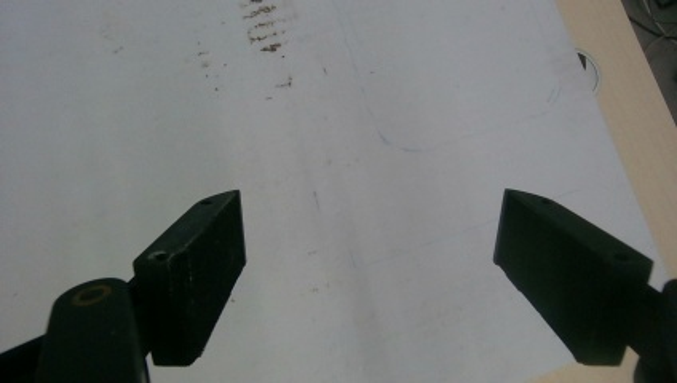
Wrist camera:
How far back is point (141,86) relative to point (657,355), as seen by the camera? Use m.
0.206m
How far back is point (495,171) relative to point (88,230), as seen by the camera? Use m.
0.040m
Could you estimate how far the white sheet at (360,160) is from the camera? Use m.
0.276m
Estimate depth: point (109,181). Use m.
0.254m
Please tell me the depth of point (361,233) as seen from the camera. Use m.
0.268m
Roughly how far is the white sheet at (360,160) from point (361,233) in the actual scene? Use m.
0.058m
